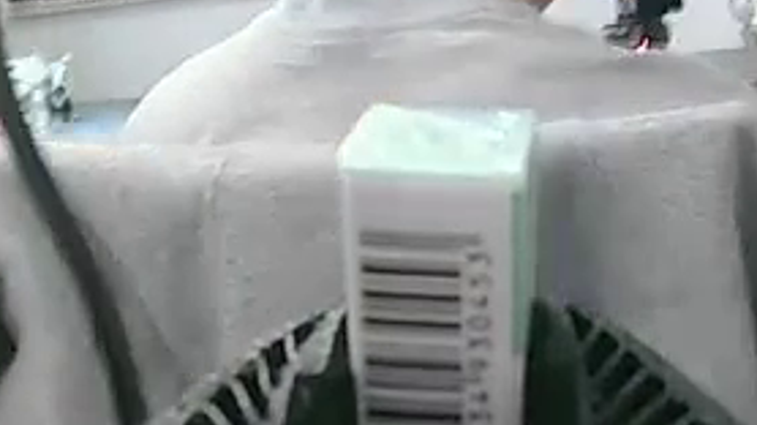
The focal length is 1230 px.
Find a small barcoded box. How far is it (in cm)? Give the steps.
Pixel: (442, 219)
Endpoints: (355, 384), (524, 384)
Size in the image = 524 − 355 = 169 px
Real size ≈ 1.7 cm
Distance = focal length × real size / size in the image = 1230 × 1.7 / 169 = 12.4 cm
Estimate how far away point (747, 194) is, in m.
0.472
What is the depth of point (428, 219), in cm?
11.7
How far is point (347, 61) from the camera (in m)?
0.598
